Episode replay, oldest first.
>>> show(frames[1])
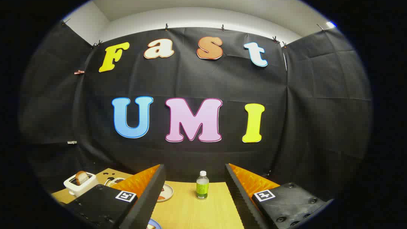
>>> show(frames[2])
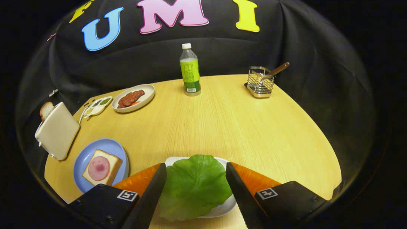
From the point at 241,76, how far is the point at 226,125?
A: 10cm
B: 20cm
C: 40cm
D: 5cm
C
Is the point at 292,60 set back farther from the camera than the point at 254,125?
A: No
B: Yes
B
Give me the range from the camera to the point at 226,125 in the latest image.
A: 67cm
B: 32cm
B
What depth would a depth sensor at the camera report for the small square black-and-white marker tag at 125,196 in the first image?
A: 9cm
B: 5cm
B
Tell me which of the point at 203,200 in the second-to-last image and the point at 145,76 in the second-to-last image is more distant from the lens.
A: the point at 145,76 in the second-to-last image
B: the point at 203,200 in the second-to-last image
A
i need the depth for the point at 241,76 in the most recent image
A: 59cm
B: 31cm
A
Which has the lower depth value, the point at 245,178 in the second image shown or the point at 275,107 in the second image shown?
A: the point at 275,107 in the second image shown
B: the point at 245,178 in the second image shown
B
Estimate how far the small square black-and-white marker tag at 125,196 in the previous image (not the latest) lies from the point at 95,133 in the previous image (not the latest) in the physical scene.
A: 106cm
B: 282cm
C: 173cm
A
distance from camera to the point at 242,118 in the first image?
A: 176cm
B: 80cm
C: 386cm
B
